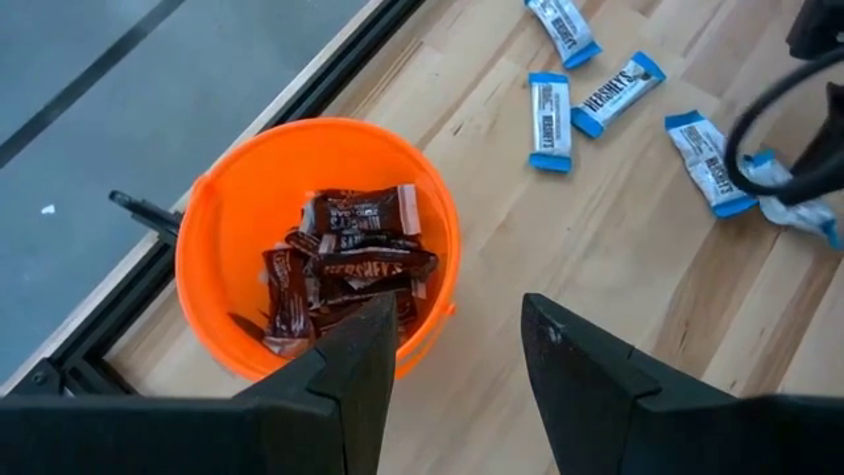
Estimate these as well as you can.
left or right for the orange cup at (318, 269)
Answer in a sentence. The orange cup at (318, 269) is positioned to the gripper's left.
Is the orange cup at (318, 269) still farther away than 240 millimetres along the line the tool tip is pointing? No
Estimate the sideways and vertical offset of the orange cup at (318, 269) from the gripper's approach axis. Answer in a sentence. The sideways and vertical offset from the gripper's axis to the orange cup at (318, 269) is 71 millimetres to the left and 43 millimetres down.
